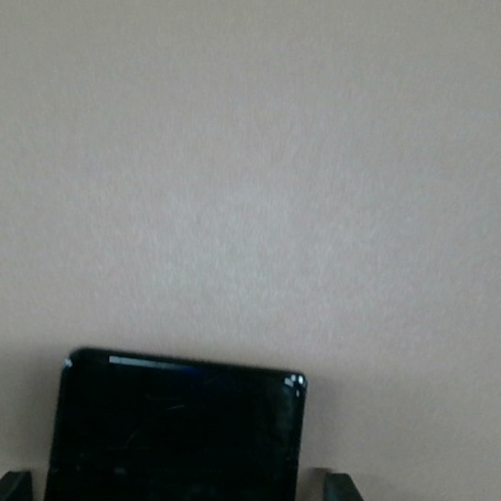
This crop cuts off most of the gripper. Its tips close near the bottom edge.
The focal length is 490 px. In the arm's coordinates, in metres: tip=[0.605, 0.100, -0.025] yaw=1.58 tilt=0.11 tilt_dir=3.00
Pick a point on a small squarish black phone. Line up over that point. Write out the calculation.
Small squarish black phone: at (174, 471)
Going straight down, the gripper lands at: (179, 484)
Error right in the image ≈ 0.000 m
Error up in the image ≈ 0.013 m
Image right, in the arm's axes = (cos(yaw), sin(yaw)) = (cos(1.58), sin(1.58)) = (-0.009, 1.000)
Image up, in the arm's axes = (-sin(yaw), cos(yaw)) = (-1.000, -0.009)
Move = error right * image right + error up * image up = 0.000 * (-0.009, 1.000) + 0.013 * (-1.000, -0.009) = (-0.013, 0.000) m
Goal = tip + move = (0.605, 0.100) + (-0.013, 0.000) = (0.592, 0.100) m
Distance to move = sqrt((-0.013)^2 + 0.000^2) = 0.013 m
Lined up already (within 0.02 m)? 0.013 < 0.02, so yes
